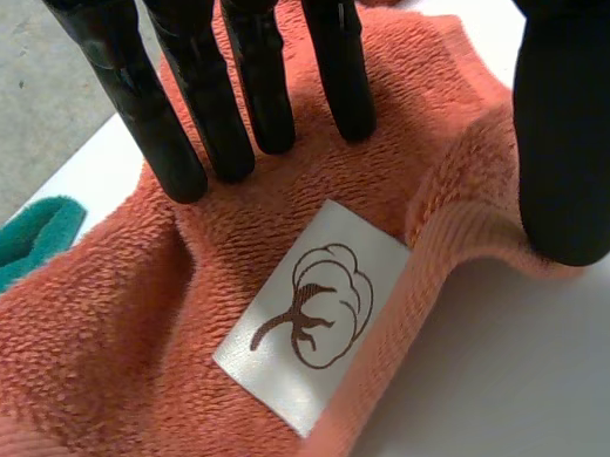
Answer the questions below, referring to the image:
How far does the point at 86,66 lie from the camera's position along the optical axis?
0.632 m

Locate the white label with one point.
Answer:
(312,313)

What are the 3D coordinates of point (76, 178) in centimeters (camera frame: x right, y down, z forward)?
(-24.6, -5.4, 51.1)

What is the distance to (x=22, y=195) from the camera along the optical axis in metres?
0.637

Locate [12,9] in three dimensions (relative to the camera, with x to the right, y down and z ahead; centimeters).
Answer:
(-35.4, -26.5, 57.8)

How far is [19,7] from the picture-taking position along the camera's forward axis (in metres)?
0.580

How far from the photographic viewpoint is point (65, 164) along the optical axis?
0.644m

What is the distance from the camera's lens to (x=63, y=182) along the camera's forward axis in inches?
21.86

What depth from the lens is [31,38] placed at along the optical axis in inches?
23.37

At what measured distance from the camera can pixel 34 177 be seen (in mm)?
638

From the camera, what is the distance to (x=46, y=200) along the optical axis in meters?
0.372
